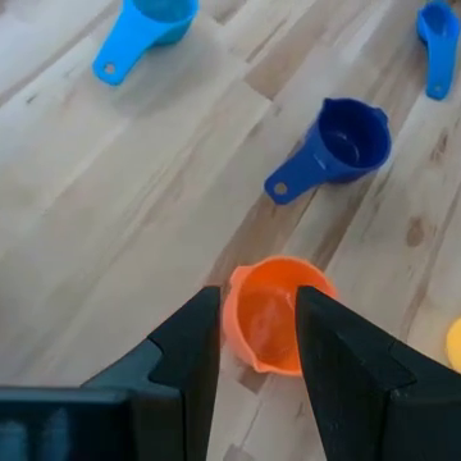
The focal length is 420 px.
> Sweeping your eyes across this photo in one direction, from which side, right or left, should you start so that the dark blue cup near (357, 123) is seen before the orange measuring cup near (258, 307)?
right
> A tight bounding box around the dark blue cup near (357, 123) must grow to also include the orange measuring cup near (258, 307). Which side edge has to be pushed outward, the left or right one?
left
